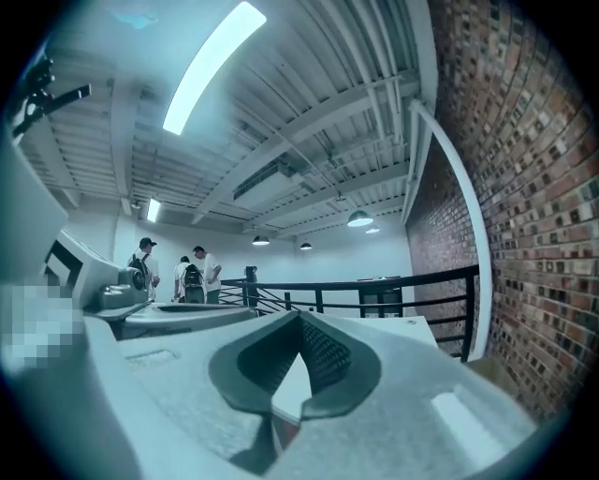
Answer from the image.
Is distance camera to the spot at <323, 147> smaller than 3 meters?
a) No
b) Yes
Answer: b
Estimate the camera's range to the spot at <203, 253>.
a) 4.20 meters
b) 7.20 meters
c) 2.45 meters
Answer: c
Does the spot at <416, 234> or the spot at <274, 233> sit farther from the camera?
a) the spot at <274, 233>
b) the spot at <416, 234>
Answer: a
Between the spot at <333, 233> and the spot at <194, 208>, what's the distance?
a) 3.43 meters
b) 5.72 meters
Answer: b
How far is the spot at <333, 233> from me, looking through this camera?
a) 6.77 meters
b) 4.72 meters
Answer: a
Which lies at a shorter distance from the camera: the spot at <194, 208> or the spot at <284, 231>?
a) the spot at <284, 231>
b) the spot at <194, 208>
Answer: b
